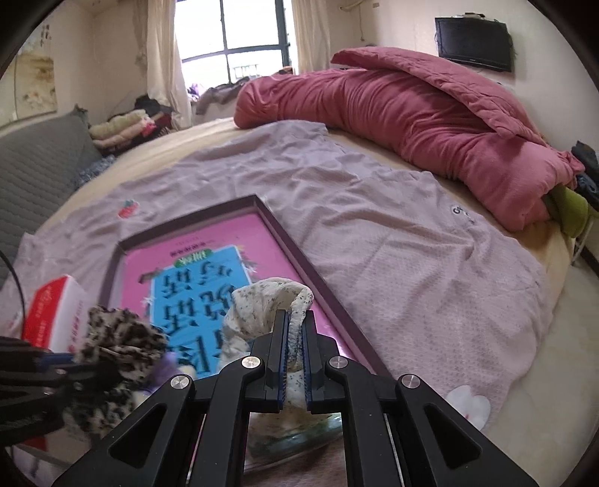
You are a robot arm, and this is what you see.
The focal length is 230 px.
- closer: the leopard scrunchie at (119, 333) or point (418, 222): leopard scrunchie at (119, 333)
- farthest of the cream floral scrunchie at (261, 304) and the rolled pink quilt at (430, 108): rolled pink quilt
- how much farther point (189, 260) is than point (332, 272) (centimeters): 4.2
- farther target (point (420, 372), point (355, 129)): point (355, 129)
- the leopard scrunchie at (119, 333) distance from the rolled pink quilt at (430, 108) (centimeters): 60.3
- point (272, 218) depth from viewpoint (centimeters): 27.6
